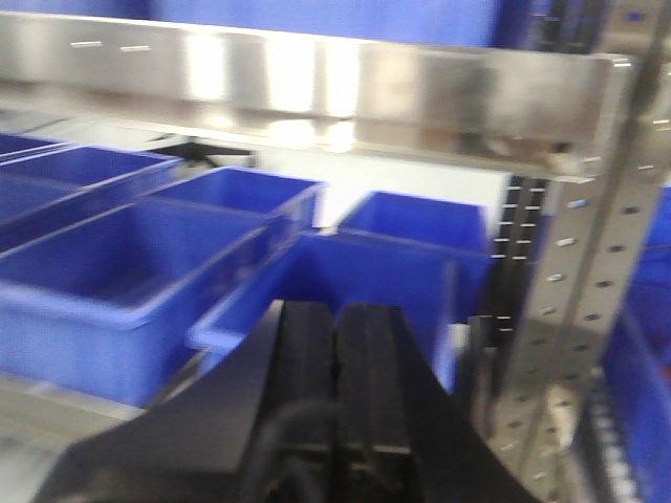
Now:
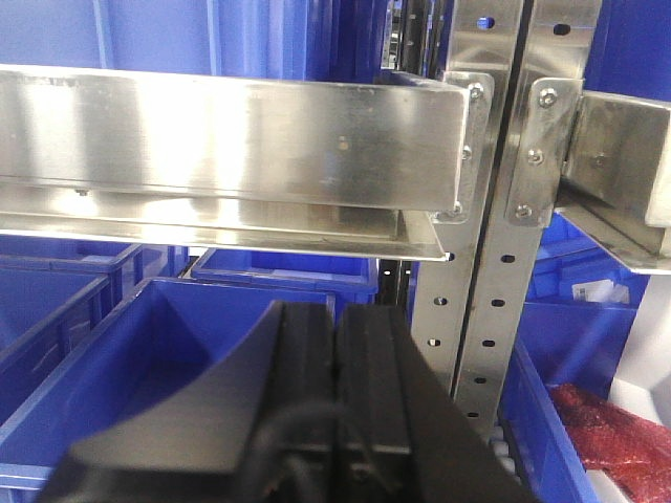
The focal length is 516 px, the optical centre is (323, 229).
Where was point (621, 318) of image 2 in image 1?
out of view
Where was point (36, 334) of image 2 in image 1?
[226, 254]
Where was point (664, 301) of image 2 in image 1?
out of view
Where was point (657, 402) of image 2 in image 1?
out of view
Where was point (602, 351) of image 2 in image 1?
out of view
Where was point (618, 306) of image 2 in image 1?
out of view
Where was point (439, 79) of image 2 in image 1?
[588, 61]
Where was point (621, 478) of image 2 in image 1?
out of view
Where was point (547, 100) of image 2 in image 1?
out of view
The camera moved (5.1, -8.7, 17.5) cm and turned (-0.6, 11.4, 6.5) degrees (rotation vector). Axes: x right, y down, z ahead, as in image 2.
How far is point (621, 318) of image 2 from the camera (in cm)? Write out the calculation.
Same point in image 1: out of view, so can't triangulate
Depth ≈ 99.6 cm
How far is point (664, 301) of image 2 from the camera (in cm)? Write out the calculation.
Same point in image 1: out of view, so can't triangulate
Depth ≈ 95.2 cm
